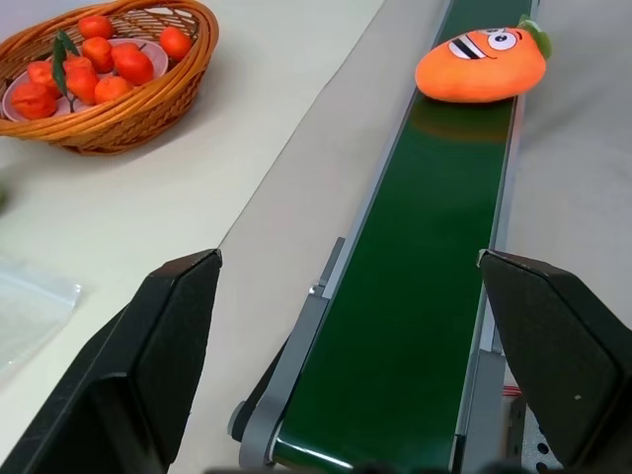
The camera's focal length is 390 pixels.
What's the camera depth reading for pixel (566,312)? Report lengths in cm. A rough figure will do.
7 cm
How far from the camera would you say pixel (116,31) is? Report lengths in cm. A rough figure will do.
48 cm
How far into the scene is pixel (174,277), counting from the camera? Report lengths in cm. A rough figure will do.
8 cm
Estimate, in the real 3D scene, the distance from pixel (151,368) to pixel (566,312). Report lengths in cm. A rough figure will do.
7 cm
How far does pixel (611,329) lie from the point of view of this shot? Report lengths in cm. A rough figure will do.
6 cm
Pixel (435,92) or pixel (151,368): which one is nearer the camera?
pixel (151,368)
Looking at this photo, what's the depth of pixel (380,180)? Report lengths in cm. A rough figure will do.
28 cm
